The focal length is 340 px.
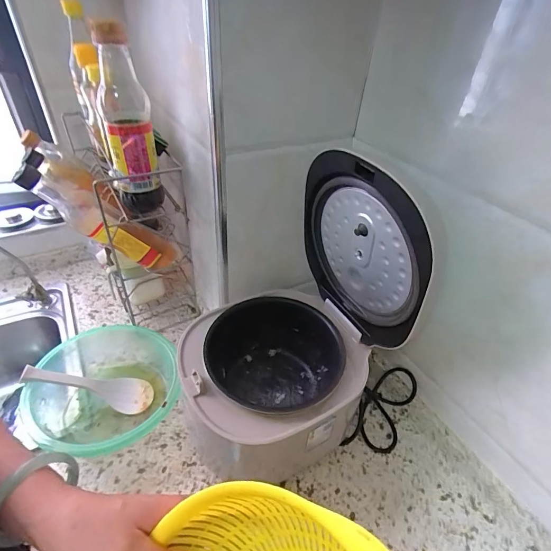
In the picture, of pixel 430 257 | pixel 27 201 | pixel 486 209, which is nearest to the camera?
pixel 430 257

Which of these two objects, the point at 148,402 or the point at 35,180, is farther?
the point at 148,402

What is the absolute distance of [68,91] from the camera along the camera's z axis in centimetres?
63.5

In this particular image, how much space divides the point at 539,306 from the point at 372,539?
1.085 ft

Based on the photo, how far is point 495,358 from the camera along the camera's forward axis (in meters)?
0.438

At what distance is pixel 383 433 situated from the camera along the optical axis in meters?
0.576

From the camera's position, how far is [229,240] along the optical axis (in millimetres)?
550

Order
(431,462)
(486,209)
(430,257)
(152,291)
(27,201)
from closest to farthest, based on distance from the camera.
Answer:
1. (430,257)
2. (486,209)
3. (431,462)
4. (152,291)
5. (27,201)

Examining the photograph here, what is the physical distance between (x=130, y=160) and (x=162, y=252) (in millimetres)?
186

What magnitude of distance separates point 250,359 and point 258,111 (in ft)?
1.310

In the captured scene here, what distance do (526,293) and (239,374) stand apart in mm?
426

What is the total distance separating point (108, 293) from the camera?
0.787 meters

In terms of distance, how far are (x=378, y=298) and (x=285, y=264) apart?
20.8cm

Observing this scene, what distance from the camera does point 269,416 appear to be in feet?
1.386

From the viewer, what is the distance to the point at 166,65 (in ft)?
1.618

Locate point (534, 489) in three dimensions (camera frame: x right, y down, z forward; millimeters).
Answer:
(343, 284, 447)

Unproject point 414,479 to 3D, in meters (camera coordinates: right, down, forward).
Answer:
(0.215, 0.315, 0.522)

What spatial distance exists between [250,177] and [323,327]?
26.5 centimetres

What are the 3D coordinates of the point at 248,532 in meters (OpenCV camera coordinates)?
(-0.022, 0.207, 0.272)

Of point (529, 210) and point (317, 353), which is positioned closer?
point (529, 210)

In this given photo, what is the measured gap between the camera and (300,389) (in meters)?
0.567

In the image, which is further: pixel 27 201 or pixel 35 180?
pixel 27 201

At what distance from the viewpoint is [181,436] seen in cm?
54.9
